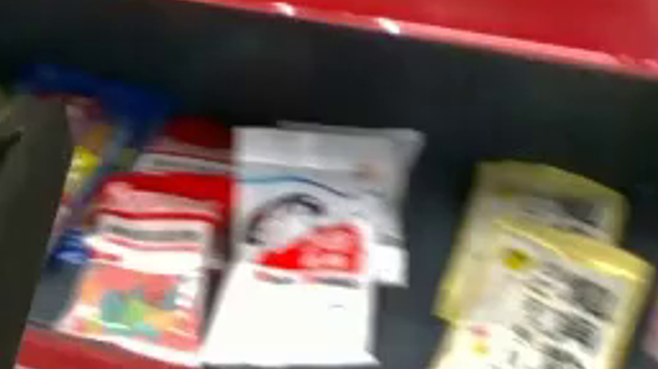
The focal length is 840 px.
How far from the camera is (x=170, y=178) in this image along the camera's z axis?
79.0cm

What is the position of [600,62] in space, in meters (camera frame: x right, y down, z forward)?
(0.114, -0.051, 0.354)

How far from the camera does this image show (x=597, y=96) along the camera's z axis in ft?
2.514

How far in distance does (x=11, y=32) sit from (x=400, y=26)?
66.3 cm

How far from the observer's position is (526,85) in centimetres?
77.7

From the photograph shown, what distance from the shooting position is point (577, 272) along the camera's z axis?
725 mm

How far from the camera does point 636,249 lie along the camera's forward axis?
77.3cm

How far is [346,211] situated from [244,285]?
11.0cm

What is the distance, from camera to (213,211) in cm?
75.1

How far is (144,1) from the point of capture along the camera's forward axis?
2.724 feet

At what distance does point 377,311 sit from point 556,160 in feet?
0.798

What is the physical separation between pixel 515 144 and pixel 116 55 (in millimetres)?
421

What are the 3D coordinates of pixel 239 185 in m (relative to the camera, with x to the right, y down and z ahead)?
(-0.078, 0.002, 0.761)

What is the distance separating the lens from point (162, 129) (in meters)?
0.884

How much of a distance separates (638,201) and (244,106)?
402mm

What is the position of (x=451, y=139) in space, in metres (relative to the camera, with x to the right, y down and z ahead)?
(0.124, -0.044, 0.841)

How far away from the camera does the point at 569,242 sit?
29.49 inches
